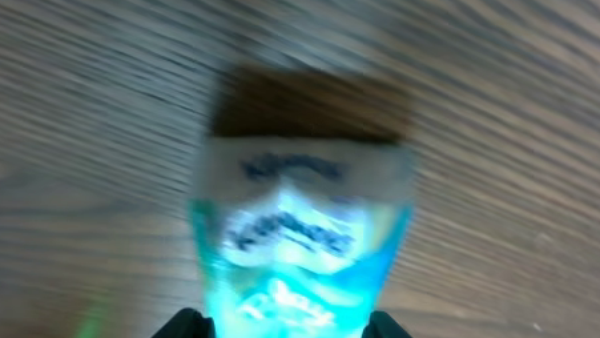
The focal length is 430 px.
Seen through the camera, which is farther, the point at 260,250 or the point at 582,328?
the point at 582,328

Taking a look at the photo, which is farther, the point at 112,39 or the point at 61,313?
the point at 61,313

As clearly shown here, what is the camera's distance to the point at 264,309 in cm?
11.1

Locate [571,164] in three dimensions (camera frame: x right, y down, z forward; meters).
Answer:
(0.071, -0.001, 0.116)

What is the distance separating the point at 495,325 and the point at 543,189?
7.9cm

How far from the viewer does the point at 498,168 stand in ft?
0.388

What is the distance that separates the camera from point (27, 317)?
0.633 ft

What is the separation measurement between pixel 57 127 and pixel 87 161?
13 mm

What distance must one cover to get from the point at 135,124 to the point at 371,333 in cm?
7.8

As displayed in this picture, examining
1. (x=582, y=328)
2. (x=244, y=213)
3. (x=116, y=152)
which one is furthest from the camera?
(x=582, y=328)

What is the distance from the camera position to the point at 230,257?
0.099m

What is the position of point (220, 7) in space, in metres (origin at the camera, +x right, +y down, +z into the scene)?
(-0.017, -0.034, 0.091)

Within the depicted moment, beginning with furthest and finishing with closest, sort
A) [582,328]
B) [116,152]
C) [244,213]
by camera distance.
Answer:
1. [582,328]
2. [116,152]
3. [244,213]

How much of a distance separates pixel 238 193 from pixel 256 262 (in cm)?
1.9

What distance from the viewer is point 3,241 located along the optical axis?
15.2cm

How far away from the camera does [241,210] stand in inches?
3.63

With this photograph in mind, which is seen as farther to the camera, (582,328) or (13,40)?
(582,328)

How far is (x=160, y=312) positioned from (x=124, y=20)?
0.433 feet

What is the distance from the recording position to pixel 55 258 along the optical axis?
15.8cm

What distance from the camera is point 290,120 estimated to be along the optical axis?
11.0 cm

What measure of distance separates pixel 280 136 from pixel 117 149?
4.6 cm

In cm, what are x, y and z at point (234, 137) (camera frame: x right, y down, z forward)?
(-1.7, -0.8, 11.4)

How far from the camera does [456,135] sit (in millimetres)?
111
